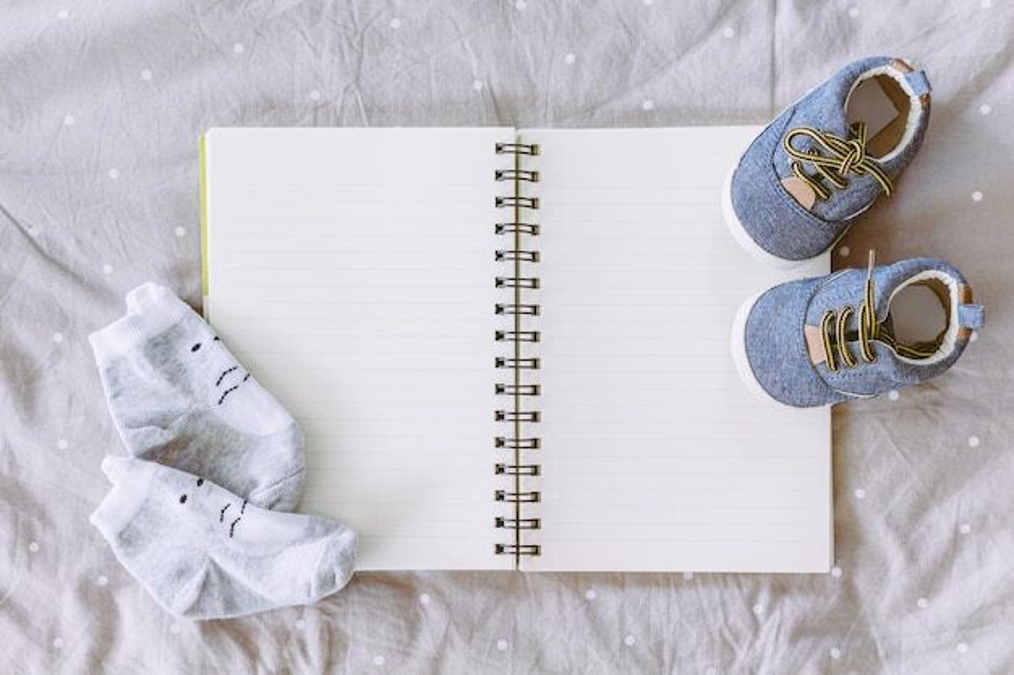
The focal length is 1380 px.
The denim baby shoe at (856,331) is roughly 6 cm across.
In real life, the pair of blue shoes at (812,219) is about 15 cm long.
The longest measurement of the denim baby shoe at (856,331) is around 11 cm.
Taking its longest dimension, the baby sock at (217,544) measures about 12 cm.
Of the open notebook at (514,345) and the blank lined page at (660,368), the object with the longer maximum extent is the open notebook.
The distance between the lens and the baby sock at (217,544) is 65 cm.
